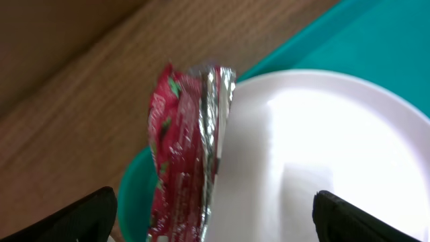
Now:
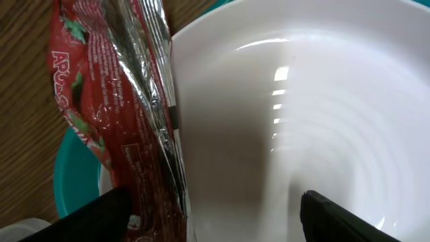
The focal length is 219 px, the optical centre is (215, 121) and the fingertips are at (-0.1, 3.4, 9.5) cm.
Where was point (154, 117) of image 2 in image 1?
[206, 161]
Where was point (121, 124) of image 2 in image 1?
[185, 158]
